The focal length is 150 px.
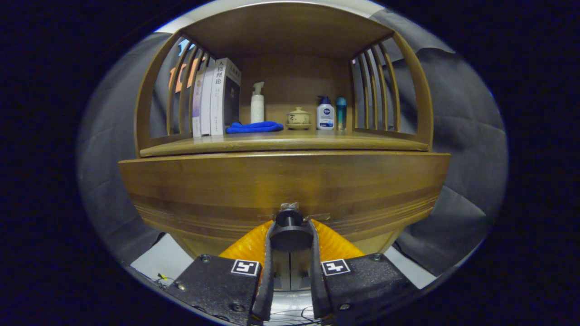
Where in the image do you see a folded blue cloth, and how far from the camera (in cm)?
[254,127], 35.4 cm

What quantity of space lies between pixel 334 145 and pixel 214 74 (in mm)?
377

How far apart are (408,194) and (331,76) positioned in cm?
53.1

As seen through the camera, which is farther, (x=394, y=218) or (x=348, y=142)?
(x=394, y=218)

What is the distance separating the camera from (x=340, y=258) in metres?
0.07

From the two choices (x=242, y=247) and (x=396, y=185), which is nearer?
(x=242, y=247)

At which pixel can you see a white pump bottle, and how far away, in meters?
[325,114], 0.442 meters

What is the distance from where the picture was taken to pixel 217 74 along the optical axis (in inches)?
10.52

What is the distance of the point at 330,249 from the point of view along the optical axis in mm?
84

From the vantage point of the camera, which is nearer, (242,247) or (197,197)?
(242,247)

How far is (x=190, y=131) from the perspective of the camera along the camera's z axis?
31.1 cm

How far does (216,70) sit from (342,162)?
401mm

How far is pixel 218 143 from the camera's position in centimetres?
12.9

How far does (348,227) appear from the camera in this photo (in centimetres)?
16.5

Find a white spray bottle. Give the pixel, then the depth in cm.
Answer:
(257, 103), 40.8 cm

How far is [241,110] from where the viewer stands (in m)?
0.46

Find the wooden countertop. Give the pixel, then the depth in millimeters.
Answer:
(281, 142), 132 millimeters

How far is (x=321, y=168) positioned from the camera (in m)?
0.14

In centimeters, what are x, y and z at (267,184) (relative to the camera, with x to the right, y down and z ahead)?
(-2.5, 2.2, 13.6)

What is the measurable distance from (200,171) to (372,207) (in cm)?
20.4

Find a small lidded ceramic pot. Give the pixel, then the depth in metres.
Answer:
(298, 117), 0.410 metres

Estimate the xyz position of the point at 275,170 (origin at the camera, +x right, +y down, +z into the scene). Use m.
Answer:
(-0.017, 0.006, 0.132)
